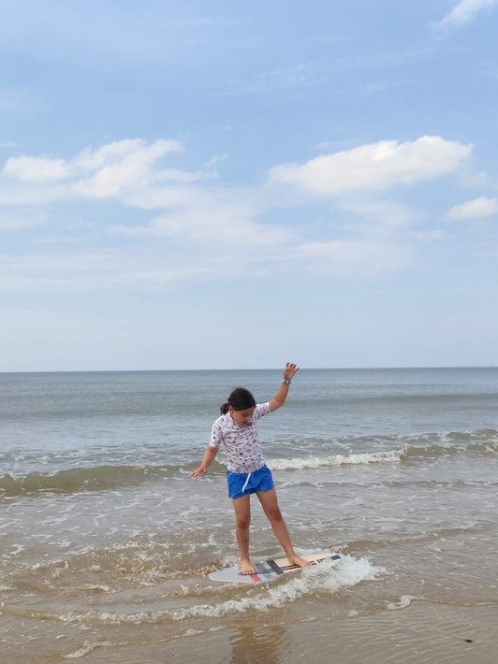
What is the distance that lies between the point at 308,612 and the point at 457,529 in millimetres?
3774

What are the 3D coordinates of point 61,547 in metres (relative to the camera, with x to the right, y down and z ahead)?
(-2.45, 2.83, 7.72)

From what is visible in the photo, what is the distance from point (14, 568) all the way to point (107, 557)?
107cm

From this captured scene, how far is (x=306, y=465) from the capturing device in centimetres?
1440

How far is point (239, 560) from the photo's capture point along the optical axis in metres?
7.08

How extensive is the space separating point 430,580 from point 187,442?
1388 cm

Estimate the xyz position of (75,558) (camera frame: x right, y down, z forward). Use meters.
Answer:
(-2.11, 2.78, 7.19)

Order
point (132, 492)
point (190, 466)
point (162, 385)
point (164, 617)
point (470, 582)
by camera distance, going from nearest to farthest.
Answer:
point (164, 617), point (470, 582), point (132, 492), point (190, 466), point (162, 385)

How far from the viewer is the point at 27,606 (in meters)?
5.62

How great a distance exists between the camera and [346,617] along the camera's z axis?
525 cm

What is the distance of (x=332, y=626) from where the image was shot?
5.07 metres

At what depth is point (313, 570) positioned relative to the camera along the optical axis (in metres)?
6.50

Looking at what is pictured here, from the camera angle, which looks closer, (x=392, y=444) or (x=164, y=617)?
(x=164, y=617)

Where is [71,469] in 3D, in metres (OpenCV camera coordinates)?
(-4.04, 3.17, 13.63)

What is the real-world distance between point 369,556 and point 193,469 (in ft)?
23.6

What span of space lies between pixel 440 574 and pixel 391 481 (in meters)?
5.88

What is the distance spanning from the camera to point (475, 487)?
37.8 feet

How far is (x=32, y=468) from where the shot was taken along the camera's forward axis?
14.4 metres

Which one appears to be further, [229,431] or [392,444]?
[392,444]

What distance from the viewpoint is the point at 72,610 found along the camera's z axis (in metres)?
5.48

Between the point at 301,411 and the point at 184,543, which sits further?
the point at 301,411

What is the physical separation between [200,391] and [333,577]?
55.3 m

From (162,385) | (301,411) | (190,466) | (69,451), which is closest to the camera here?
(190,466)
